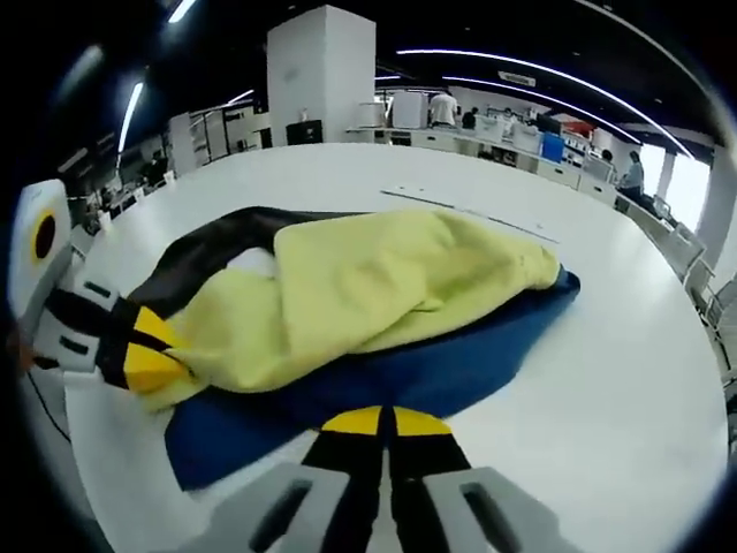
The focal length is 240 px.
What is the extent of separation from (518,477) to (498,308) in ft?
0.38

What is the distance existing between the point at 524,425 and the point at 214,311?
0.20 m

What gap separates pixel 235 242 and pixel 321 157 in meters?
0.59

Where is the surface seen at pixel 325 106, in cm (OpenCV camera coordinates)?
(-57.9, -195.5, 190.9)

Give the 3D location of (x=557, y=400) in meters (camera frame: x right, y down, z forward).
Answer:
(0.115, 0.069, 0.116)

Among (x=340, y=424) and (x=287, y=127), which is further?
(x=287, y=127)

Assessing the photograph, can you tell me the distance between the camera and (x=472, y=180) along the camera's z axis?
1.564ft

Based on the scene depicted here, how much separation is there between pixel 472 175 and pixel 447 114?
3749 millimetres

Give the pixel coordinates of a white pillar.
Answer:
(323,69)

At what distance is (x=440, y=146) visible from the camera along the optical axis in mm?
1810

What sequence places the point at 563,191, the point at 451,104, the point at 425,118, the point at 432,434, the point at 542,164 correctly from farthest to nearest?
the point at 451,104, the point at 425,118, the point at 542,164, the point at 563,191, the point at 432,434

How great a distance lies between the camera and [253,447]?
0.10 m

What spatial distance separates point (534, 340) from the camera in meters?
0.15

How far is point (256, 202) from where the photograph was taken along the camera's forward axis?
376mm

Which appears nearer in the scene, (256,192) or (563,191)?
(256,192)

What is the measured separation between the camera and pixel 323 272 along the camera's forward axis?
152 millimetres

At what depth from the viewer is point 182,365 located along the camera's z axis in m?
0.12

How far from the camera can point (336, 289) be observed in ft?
0.46
